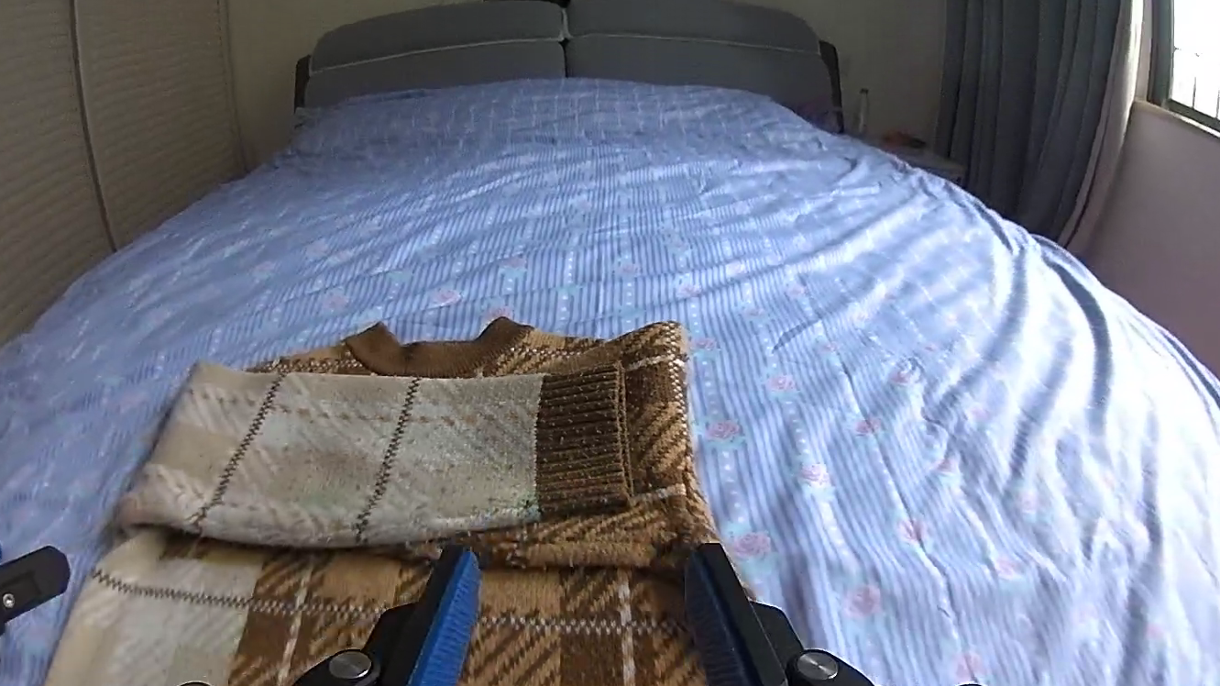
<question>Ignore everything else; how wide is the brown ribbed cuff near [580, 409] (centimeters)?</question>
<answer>5 cm</answer>
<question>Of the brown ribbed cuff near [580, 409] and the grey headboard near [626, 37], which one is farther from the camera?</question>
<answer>the grey headboard</answer>
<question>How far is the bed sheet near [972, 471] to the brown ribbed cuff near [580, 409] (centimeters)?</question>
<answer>26 cm</answer>
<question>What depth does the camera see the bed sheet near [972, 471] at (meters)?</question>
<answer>0.30 m</answer>
